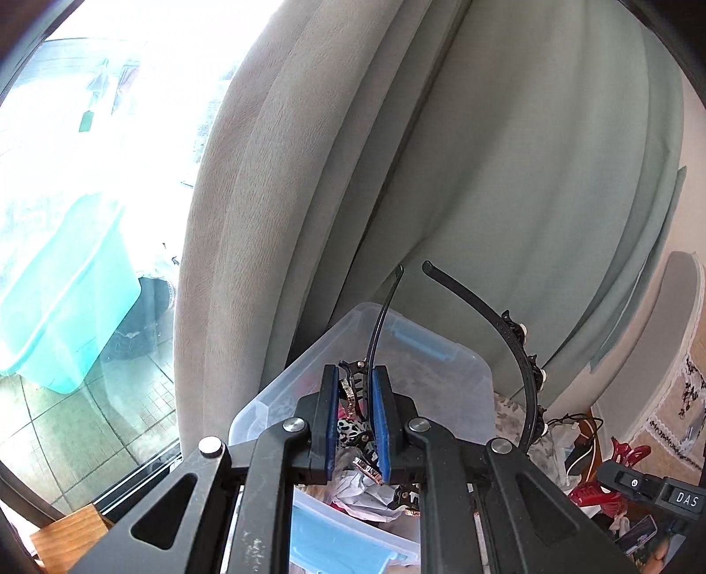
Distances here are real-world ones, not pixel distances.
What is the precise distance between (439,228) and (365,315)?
22.5cm

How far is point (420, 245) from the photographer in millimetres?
490

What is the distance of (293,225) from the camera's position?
213mm

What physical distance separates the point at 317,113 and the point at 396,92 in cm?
28.3

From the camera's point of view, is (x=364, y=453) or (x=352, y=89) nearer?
(x=364, y=453)

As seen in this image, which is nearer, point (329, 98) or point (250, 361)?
point (329, 98)

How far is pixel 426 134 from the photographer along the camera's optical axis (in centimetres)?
39.9

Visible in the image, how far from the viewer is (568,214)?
35.2cm

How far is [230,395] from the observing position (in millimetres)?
272

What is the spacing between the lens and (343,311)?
0.591m

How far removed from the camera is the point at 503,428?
0.466 meters

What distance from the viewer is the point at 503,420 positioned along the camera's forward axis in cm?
48.9

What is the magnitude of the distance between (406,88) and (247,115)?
1.069 ft

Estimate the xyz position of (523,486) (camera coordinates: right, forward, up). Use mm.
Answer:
(46, 49, -49)

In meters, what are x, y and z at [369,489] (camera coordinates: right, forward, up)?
(0.017, 0.201, -0.166)

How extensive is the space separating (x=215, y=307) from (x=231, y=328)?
0.083ft

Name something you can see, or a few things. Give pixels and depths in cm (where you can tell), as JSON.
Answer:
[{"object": "headband", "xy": [521, 356], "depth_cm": 14.0}, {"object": "window", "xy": [88, 133]}, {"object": "teal tub", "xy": [58, 300]}]

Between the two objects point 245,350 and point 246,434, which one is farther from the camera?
point 245,350
